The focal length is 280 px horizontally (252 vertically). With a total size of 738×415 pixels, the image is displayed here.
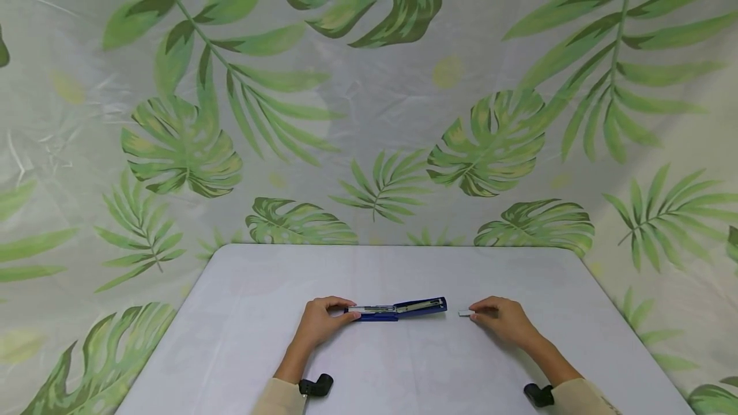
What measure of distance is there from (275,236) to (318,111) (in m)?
0.434

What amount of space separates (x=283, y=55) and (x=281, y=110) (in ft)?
0.335

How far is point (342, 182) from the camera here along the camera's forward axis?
2.018ft

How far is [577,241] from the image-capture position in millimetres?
738

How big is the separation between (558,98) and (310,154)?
458mm

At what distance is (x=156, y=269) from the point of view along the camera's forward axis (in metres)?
0.569

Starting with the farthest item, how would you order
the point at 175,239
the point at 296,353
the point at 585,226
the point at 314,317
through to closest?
the point at 585,226, the point at 175,239, the point at 314,317, the point at 296,353

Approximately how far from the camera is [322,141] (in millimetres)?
547

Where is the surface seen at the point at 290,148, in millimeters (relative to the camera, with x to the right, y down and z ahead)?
(-149, -138, 567)

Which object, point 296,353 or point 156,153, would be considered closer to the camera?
point 296,353

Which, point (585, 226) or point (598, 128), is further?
point (585, 226)

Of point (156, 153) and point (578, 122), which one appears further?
point (156, 153)

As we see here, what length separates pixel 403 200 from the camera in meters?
0.664

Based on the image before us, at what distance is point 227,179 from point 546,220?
785 millimetres

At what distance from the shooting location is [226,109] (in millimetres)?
528

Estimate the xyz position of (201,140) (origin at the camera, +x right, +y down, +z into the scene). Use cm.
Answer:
(-32.0, -15.0, 54.8)

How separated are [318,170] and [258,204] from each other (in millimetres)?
213

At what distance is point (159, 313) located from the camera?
57.5cm

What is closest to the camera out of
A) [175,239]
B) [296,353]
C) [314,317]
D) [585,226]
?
[296,353]

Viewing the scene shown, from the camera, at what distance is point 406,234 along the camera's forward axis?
0.750 m

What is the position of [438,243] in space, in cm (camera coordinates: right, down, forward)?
(21.0, 10.8, 78.8)

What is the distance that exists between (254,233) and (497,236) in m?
0.665

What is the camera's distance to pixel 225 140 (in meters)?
0.568
